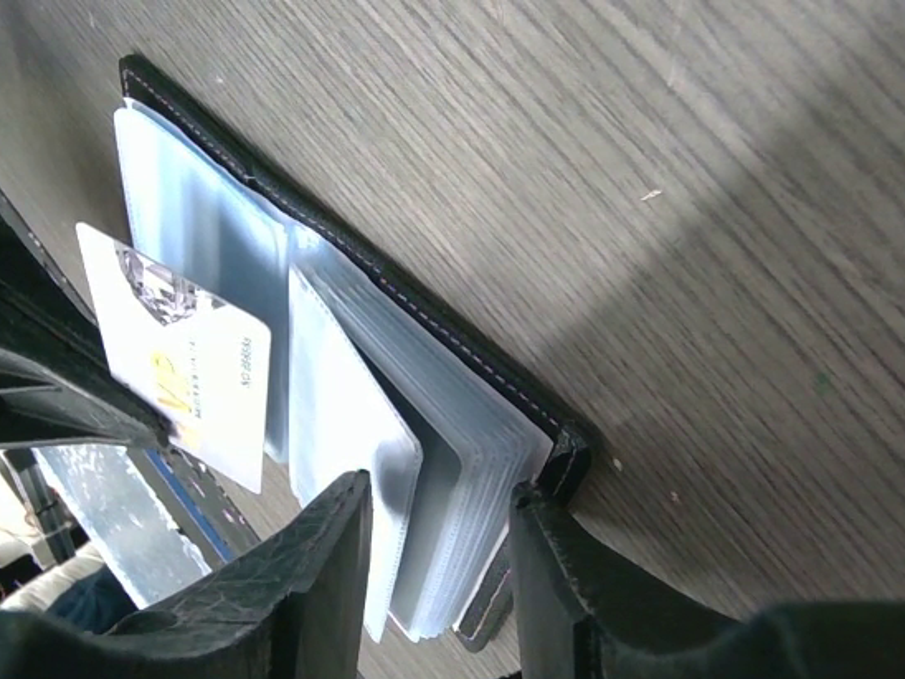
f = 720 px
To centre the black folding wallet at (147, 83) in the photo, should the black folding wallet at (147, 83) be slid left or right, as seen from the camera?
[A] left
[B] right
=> B
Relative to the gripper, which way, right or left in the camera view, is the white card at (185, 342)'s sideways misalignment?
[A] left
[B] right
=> A
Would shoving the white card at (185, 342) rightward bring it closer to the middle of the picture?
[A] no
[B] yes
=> B
